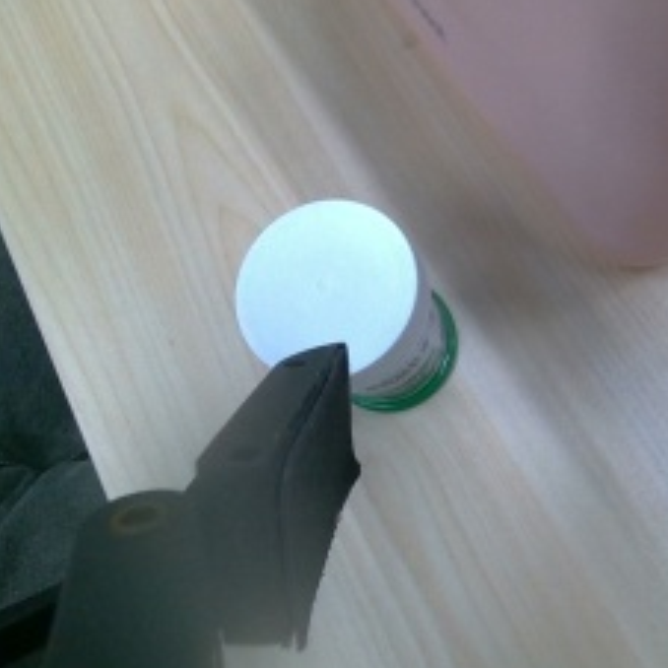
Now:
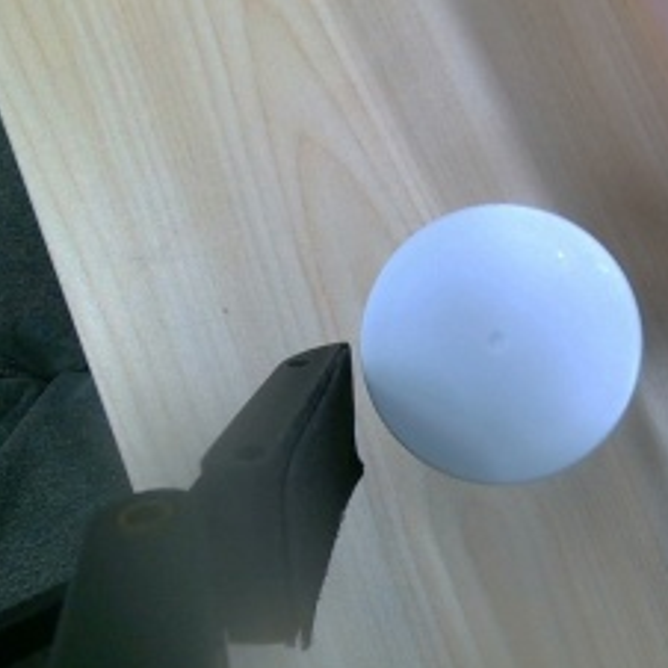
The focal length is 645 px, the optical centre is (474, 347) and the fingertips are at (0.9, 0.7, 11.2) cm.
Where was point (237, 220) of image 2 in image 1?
[178, 275]
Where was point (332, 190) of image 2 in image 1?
[246, 243]
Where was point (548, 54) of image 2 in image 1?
[394, 125]
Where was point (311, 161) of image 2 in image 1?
[230, 224]
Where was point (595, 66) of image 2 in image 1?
[429, 128]
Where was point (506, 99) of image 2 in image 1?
[368, 159]
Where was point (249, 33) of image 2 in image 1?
[180, 143]
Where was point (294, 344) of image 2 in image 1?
[227, 362]
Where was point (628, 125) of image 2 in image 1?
[457, 165]
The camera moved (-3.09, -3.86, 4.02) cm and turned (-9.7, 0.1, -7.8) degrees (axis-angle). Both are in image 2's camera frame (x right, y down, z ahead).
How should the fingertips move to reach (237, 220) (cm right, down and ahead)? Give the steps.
Match in image 1: (178, 275)
Lens distortion: small
With the camera's turn undone = (178, 275) rotated by (9.7, -0.1, 7.8) degrees = (185, 119)
Parallax in y = 119 − 220 = -101 px
Pixels from centre = 119 − 347 = -228 px
Depth = (focal length × move down − pixels from centre × move ahead) / parallax = (645 × (-3.86) − (-228) × 4.02) / (-101) = (-2489.7 − (-916.56)) / (-101) = -1573.14 / (-101) = 15.6 cm
Right of the camera = (x − centre x) × depth / focal length = (237 − 474) × 15.6 / 645 = -5.7 cm
Down from the camera = (y − centre y) × depth / focal length = (220 − 347) × 15.6 / 645 = -3.1 cm
From the fingertips = (right, down, depth) − fingertips = (-5.7, -3.1, 15.6) − (0.9, 0.7, 11.2) = (-6.6, -3.8, 4.4) cm
Between the fingers? no
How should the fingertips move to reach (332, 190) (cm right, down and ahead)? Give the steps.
Match in image 1: (246, 243)
Lens distortion: small
With the camera's turn undone = (246, 243) rotated by (9.7, -0.1, 7.8) degrees = (259, 95)
Parallax in y = 95 − 190 = -95 px
Pixels from centre = 95 − 347 = -252 px
Depth = (focal length × move down − pixels from centre × move ahead) / parallax = (645 × (-3.86) − (-252) × 4.02) / (-95) = (-2489.7 − (-1013.04)) / (-95) = -1476.66 / (-95) = 15.5 cm
Right of the camera = (x − centre x) × depth / focal length = (332 − 474) × 15.5 / 645 = -3.4 cm
Down from the camera = (y − centre y) × depth / focal length = (190 − 347) × 15.5 / 645 = -3.8 cm
From the fingertips = (right, down, depth) − fingertips = (-3.4, -3.8, 15.5) − (0.9, 0.7, 11.2) = (-4.3, -4.5, 4.3) cm
Between the fingers? no
